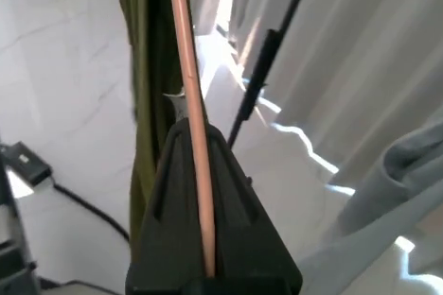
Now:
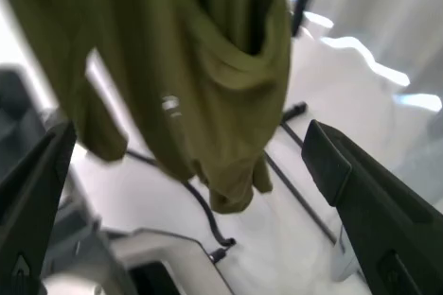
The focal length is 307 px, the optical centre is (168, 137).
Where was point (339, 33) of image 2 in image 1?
[286, 121]
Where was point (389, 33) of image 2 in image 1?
[326, 130]
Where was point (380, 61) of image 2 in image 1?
[316, 152]
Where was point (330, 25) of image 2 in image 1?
[279, 111]
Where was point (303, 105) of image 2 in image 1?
[248, 180]
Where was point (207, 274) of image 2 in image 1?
out of view
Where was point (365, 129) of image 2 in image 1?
[300, 210]
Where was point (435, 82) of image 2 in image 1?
[359, 178]
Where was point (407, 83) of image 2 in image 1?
[337, 175]
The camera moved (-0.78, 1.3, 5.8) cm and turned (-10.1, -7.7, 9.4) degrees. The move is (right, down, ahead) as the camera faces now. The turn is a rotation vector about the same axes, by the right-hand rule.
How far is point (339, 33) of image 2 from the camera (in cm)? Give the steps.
Match in image 1: (286, 121)
Lens distortion: small
Corrected for the turn = (286, 121) rotated by (10.1, 7.7, -9.4) degrees = (332, 38)
Disparity in x = 332 − 339 = -7 px, too small to triangulate
Estimated depth ≈ 138.7 cm
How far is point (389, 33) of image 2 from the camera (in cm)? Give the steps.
Match in image 1: (326, 130)
Lens distortion: small
Corrected for the turn = (326, 130) rotated by (10.1, 7.7, -9.4) degrees = (380, 40)
Disparity in x = 380 − 389 = -9 px, too small to triangulate
Estimated depth ≈ 121.6 cm
